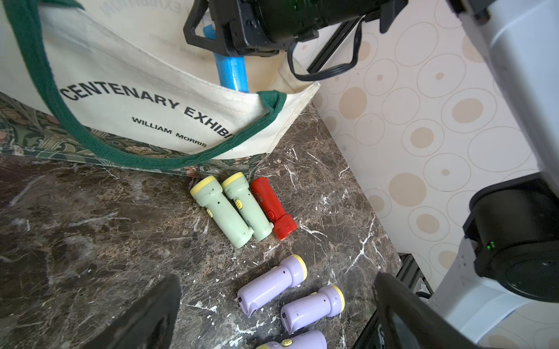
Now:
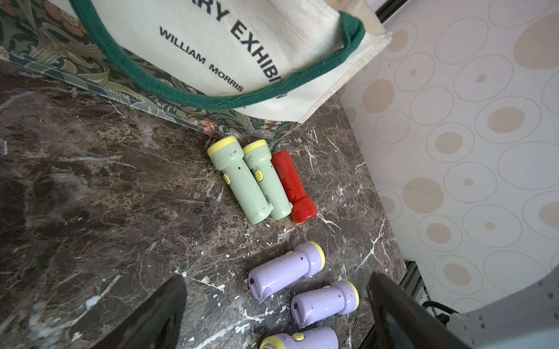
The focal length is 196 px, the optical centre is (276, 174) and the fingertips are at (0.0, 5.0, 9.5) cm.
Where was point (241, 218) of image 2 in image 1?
[227, 244]
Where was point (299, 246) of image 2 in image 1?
[283, 260]
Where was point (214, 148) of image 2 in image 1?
[195, 190]
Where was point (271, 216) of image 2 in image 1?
[255, 238]
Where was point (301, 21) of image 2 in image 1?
[230, 104]
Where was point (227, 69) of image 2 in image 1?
[190, 135]
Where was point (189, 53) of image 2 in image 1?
[158, 129]
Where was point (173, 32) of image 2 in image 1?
[143, 118]
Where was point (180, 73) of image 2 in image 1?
[155, 141]
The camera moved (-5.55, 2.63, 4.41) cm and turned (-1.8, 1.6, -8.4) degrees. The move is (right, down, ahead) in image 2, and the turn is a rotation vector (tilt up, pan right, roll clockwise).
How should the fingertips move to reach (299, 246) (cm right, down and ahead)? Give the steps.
Same point in image 1: (283, 260)
Lens distortion: small
With the camera's turn undone = (283, 260) rotated by (1.8, -1.6, 8.4) degrees = (265, 252)
Disparity in x = 265 − 299 = -34 px
Pixels from centre = 265 − 276 = -11 px
Depth = (focal length × move right − pixels from centre × move ahead) / disparity = (196 × (-5.55) − (-11) × 4.41) / (-34) = (-1087.8 − (-48.51)) / (-34) = -1039.29 / (-34) = 30.6 cm
Right of the camera ≈ 3.6 cm
Down from the camera ≈ 10.5 cm
From the fingertips = (right, down, depth) − fingertips = (3.6, 10.5, 30.6) − (0.0, 5.0, 9.5) = (3.6, 5.5, 21.1) cm
Between the fingers? no
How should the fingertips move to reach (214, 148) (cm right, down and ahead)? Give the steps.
Same point in image 1: (195, 190)
Lens distortion: small
With the camera's turn undone = (195, 190) rotated by (1.8, -1.6, 8.4) degrees = (188, 171)
Disparity in x = 188 − 214 = -26 px
Pixels from centre = 188 − 276 = -88 px
Depth = (focal length × move right − pixels from centre × move ahead) / disparity = (196 × (-5.55) − (-88) × 4.41) / (-26) = (-1087.8 − (-388.08)) / (-26) = -699.72 / (-26) = 26.9 cm
Right of the camera ≈ -8.6 cm
Down from the camera ≈ -3.3 cm
From the fingertips = (right, down, depth) − fingertips = (-8.6, -3.3, 26.9) − (0.0, 5.0, 9.5) = (-8.6, -8.3, 17.4) cm
Between the fingers? no
